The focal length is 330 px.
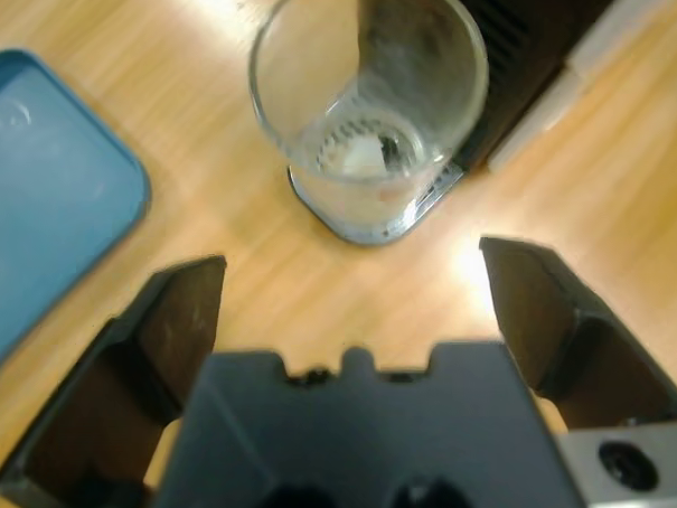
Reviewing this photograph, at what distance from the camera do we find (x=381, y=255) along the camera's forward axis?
8.07 inches

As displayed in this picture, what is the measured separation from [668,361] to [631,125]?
14.8 cm

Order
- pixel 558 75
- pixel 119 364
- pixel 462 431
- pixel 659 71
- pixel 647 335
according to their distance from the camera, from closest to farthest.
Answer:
pixel 462 431
pixel 119 364
pixel 558 75
pixel 647 335
pixel 659 71

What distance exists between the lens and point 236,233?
8.40 inches

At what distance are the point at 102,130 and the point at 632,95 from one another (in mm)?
341

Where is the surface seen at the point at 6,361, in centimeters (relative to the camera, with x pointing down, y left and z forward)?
(6.9, 21.3, 21.1)

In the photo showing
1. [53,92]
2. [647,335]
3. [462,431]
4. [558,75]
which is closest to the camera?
[462,431]

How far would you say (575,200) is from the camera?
20.1 centimetres

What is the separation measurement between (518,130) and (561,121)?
0.085 metres

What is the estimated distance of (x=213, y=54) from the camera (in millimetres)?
233

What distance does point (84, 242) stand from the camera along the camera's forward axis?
21.7cm

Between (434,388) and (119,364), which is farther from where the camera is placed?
(119,364)

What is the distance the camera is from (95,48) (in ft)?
0.789

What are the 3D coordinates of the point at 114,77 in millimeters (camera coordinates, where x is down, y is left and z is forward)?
(-118, 151, 236)

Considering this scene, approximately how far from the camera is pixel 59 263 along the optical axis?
216 millimetres

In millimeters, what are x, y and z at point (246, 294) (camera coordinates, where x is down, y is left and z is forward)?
(25, 57, 207)

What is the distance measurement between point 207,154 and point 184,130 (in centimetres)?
2.3

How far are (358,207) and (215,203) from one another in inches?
4.78

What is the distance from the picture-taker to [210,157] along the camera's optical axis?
0.222 meters

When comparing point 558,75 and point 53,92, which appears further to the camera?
point 53,92

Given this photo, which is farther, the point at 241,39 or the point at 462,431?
the point at 241,39

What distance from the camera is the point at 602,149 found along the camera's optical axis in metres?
0.205

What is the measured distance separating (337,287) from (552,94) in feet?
0.455
